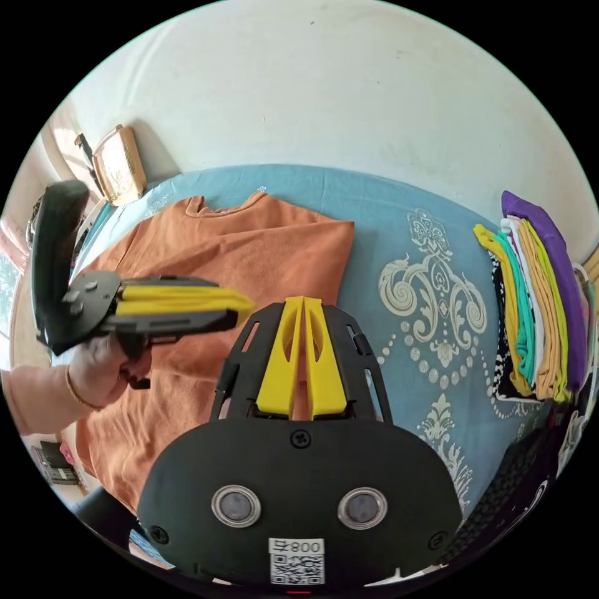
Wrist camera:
| distance camera to the point at [239, 221] | 33.8 cm. |
| the point at [203, 163] distance to camera | 52.0 cm. |
| the point at [241, 265] camera range | 30.0 cm. |
| camera-to-point at [248, 262] distance | 30.0 cm. |
| the point at [418, 326] / the point at [241, 265] distance | 34.1 cm. |
| dist the point at [248, 262] to the point at [239, 221] | 11.5 cm. |
| Distance (the point at [203, 163], the point at [435, 350]) | 97.0 cm. |
